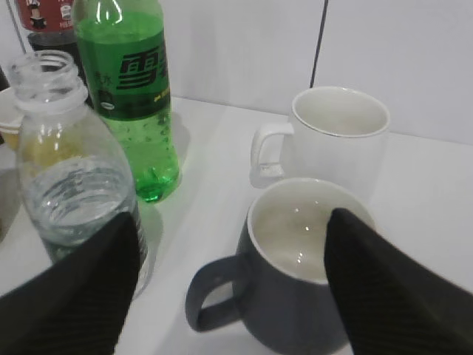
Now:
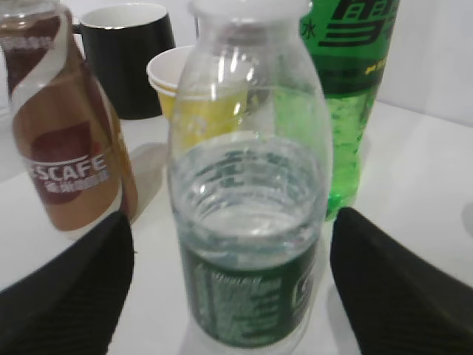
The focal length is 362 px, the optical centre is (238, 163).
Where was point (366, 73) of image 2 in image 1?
[155, 101]
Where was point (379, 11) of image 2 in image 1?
[150, 64]
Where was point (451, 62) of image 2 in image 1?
[235, 67]
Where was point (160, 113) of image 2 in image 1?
[3, 142]
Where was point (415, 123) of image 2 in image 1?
[222, 114]
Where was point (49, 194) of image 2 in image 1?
out of view
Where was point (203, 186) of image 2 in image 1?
[49, 201]
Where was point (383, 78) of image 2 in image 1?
[195, 82]
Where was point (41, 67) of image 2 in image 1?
out of view
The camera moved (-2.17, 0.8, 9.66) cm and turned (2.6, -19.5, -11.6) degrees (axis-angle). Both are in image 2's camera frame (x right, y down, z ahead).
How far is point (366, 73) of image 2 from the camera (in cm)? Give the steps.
Match in image 1: (155, 101)
Lens distortion: small
Corrected for the turn = (155, 101) rotated by (-2.6, 19.5, 11.6) degrees = (291, 116)
Disparity in x = 291 - 366 = -75 px
Pixels from centre = 291 - 238 = 53 px
Depth = (focal length × move right - pixels from centre × move ahead) / disparity = (362 × (-2.17) - 53 × 9.66) / (-75) = (-785.54 - 511.98) / (-75) = -1297.52 / (-75) = 17.3 cm
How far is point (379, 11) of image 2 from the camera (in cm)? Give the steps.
Match in image 1: (150, 64)
Lens distortion: small
Corrected for the turn = (150, 64) rotated by (-2.6, 19.5, 11.6) degrees = (294, 80)
Disparity in x = 294 - 379 = -85 px
Pixels from centre = 294 - 238 = 56 px
Depth = (focal length × move right - pixels from centre × move ahead) / disparity = (362 × (-2.17) - 56 × 9.66) / (-85) = (-785.54 - 540.96) / (-85) = -1326.5 / (-85) = 15.6 cm
